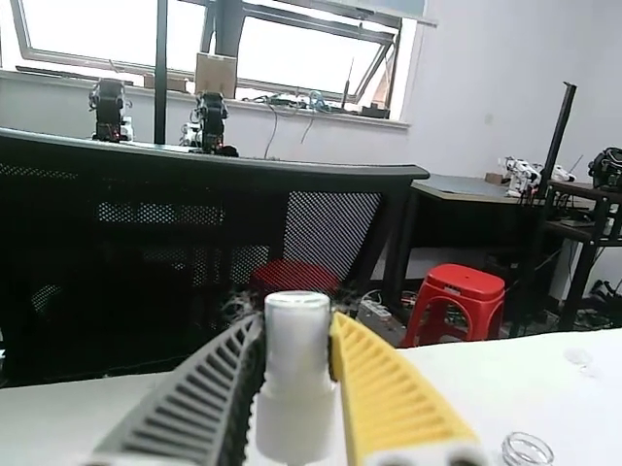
How far is point <44, 122> from me, looking through this camera? Report lengths in m. -> about 1.98 metres
How far is point <26, 253> from me, looking through this camera? Report lengths in m. -> about 0.51 metres
How far is point <577, 236> from me, looking through this camera? Report lengths in m. -> about 1.92 metres
